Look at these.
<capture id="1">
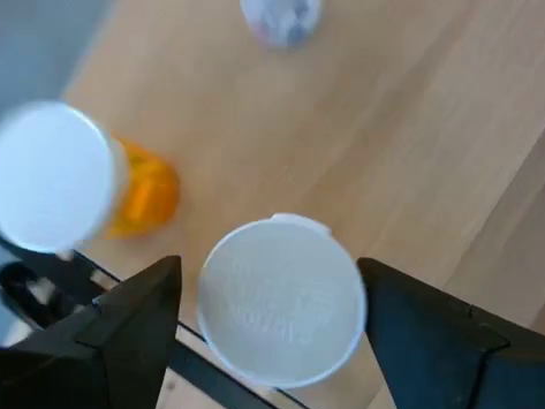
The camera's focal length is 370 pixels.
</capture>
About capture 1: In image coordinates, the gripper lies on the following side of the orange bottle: right.
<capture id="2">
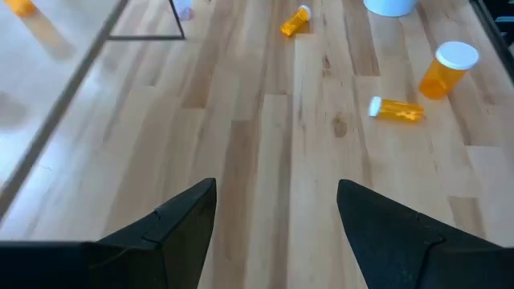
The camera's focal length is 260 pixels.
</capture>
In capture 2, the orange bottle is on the right.
